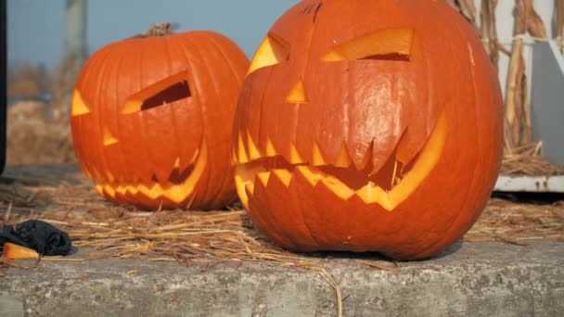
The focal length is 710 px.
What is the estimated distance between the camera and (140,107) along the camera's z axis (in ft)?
11.5

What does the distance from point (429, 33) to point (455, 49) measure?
10cm

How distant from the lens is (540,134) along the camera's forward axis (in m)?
3.99

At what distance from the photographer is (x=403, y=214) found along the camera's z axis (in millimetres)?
2188

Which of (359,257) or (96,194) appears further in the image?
(96,194)

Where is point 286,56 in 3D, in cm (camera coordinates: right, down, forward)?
(1, -36, 253)

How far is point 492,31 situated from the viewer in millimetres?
4109

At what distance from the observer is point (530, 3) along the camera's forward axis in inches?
159

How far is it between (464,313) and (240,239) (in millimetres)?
858

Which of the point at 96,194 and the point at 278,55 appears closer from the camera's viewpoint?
the point at 278,55

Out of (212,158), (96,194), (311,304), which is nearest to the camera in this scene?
(311,304)

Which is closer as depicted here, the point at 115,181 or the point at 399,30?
the point at 399,30

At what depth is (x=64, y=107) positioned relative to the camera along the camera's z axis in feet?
36.0

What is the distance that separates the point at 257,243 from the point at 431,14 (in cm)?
101

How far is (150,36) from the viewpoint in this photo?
12.3 ft

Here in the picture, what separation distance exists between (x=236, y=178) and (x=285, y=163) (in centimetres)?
33

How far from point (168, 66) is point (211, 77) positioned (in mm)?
210

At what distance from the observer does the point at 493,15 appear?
410 cm

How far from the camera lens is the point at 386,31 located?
90.0 inches

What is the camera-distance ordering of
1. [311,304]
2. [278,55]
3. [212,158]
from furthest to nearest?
[212,158] → [278,55] → [311,304]

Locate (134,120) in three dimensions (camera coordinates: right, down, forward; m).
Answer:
(-0.70, -0.18, 3.38)

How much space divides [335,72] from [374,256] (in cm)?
65

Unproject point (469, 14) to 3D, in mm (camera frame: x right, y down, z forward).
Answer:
(1090, -837, 4133)
